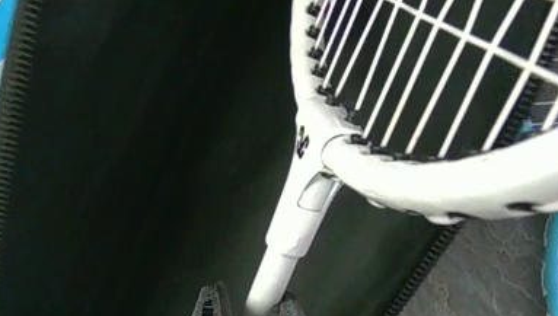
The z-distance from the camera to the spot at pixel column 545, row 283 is 26 cm.
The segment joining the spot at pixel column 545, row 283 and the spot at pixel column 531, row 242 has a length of 2 cm.
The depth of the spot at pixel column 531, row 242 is 27 cm.
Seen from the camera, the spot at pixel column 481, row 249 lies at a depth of 27 cm.
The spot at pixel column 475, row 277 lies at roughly 27 cm from the camera.
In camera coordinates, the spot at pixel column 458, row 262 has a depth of 27 cm.
